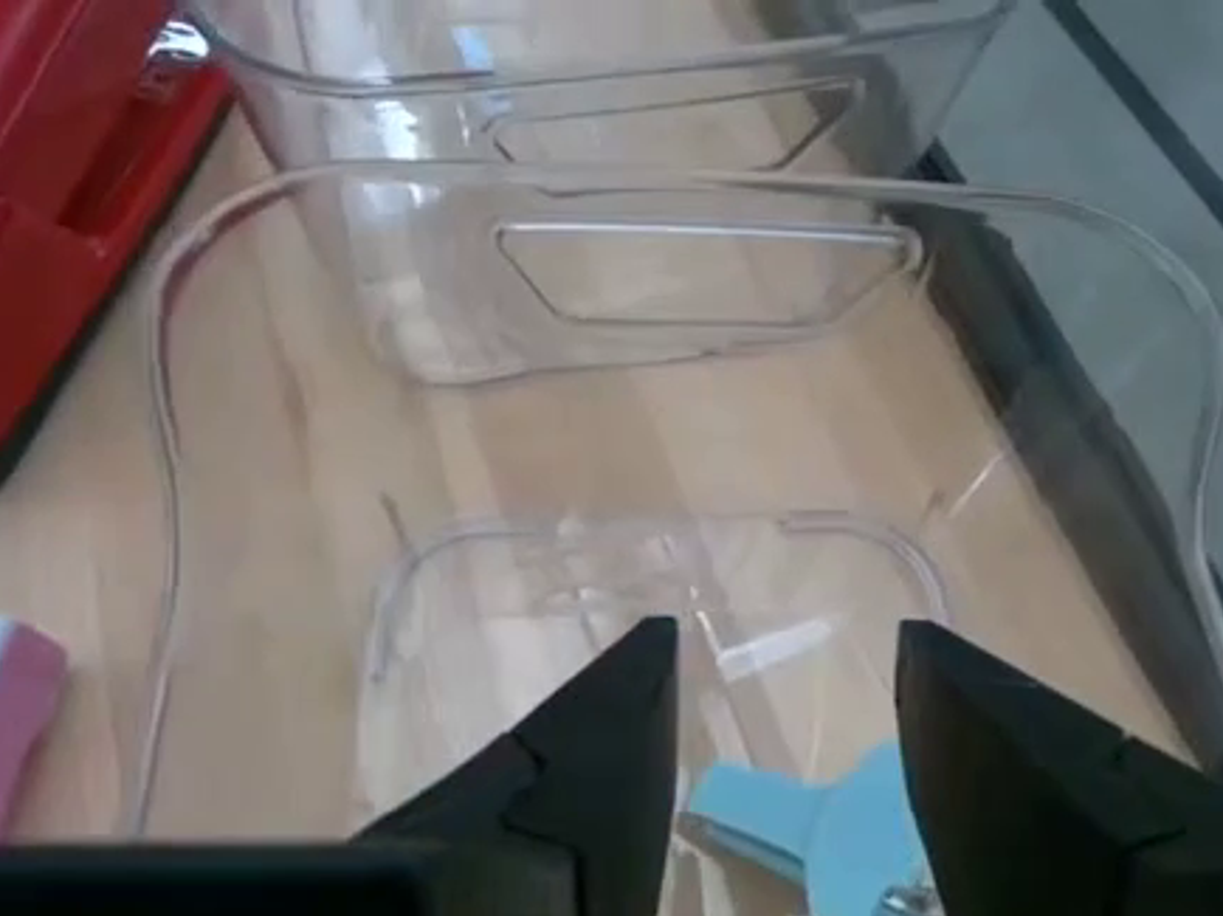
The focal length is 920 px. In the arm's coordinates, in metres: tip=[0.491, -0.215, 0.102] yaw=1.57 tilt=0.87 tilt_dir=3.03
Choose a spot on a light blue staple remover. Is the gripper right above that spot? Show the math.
Light blue staple remover: at (832, 844)
Spot straight below the gripper: (710, 799)
Gap right in the picture: about 0.020 m
Gap up in the picture: about -0.011 m
Picture right, in the arm's axes = (cos(yaw), sin(yaw)) = (cos(1.57), sin(1.57)) = (0.001, 1.000)
Picture up, in the arm's axes = (-sin(yaw), cos(yaw)) = (-1.000, 0.001)
Move = gap right * picture right + gap up * picture up = 0.020 * (0.001, 1.000) + (-0.011) * (-1.000, 0.001) = (0.011, 0.020) m
Target = tip + move = (0.491, -0.215) + (0.011, 0.020) = (0.502, -0.195) m
Distance to move = sqrt(0.011^2 + 0.020^2) = 0.023 m
Lined up (within 0.02 m)? 0.023 >= 0.02, so no
